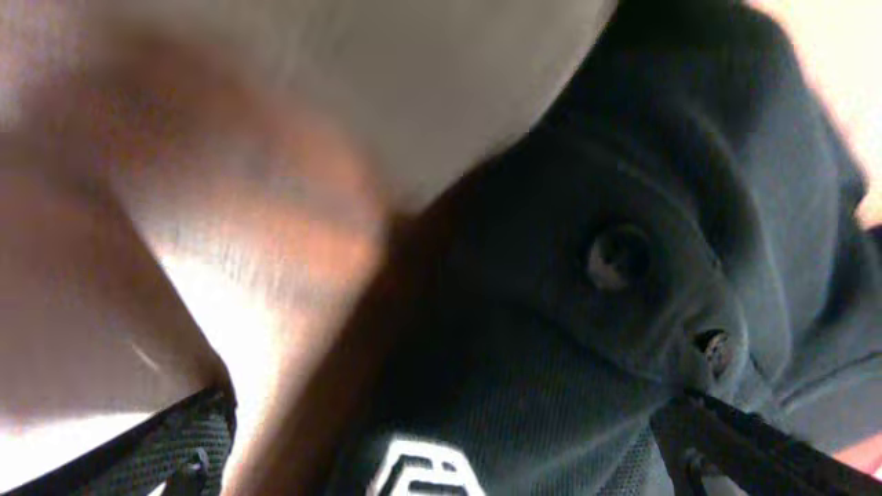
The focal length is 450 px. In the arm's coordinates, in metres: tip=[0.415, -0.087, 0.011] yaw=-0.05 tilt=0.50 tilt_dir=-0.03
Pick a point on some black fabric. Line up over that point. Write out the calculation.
Black fabric: at (513, 369)
Where the gripper would land: (411, 366)
Offset right in the picture ≈ 0.021 m
Offset up in the picture ≈ 0.000 m
Picture right, in the arm's axes = (cos(yaw), sin(yaw)) = (cos(-0.05), sin(-0.05)) = (0.999, -0.050)
Picture up, in the arm's axes = (-sin(yaw), cos(yaw)) = (0.050, 0.999)
Move = offset right × picture right + offset up × picture up = 0.021 × (0.999, -0.050) + 0.000 × (0.050, 0.999) = (0.021, -0.001) m
Target = tip + move = (0.415, -0.087) + (0.021, -0.001) = (0.436, -0.088) m
Distance to move = √(0.021² + (-0.001)²) = 0.021 m
Lined up to begin with (within 0.02 m)? 0.021 ≥ 0.02, so no
